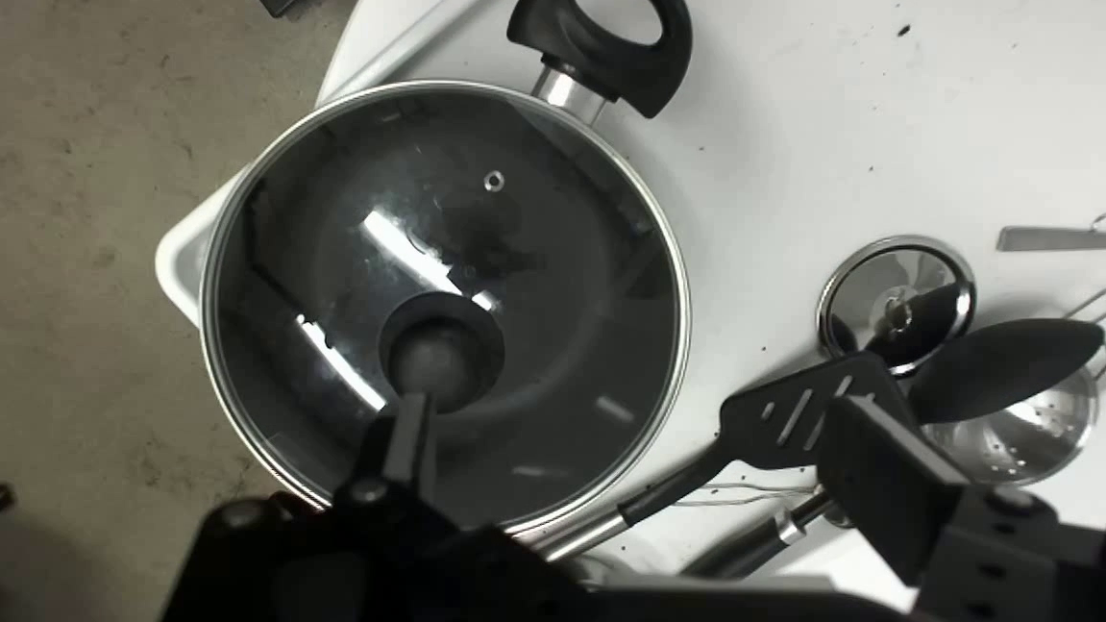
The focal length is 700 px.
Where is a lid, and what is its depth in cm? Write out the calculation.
Position in the image: (898, 296)
Endpoints: (829, 281), (967, 323)
Span in the image = √((967 − 829)² + (323 − 281)²) = 144 px
Real span ≈ 9.5 cm
Distance from the camera = focal length × real span / span in the image = 700 × 9.5 / 144 = 46.2 cm
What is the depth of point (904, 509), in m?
0.130
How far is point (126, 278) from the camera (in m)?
1.256
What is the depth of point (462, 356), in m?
0.345
